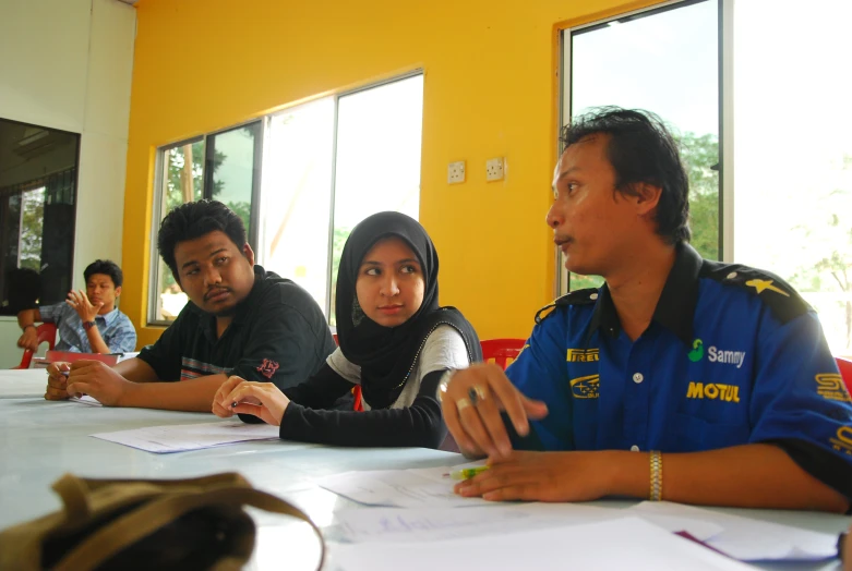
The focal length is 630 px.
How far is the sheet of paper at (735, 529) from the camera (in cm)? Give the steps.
Edges: (632, 510), (837, 552)
True size ≈ 21.8 cm
Size in the image = √((837 - 632)² + (552 - 510)²) = 209 px
Distance = focal length · true size / size in the image = 630 · 21.8 / 209 = 65.7 cm
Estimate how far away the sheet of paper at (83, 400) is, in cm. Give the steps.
Edges: (69, 399), (102, 407)
True size ≈ 10.0 cm
Size in the image = √((102 - 69)² + (407 - 399)²) = 34 px
Distance = focal length · true size / size in the image = 630 · 10.0 / 34 = 185.3 cm
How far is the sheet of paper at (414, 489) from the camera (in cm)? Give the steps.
Edges: (318, 483), (491, 503)
True size ≈ 23.3 cm
Size in the image = √((491 - 318)² + (503 - 483)²) = 174 px
Distance = focal length · true size / size in the image = 630 · 23.3 / 174 = 84.4 cm
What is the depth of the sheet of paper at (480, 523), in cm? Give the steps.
Edges: (336, 522), (621, 516)
True size ≈ 31.8 cm
Size in the image = √((621 - 336)² + (522 - 516)²) = 285 px
Distance = focal length · true size / size in the image = 630 · 31.8 / 285 = 70.3 cm
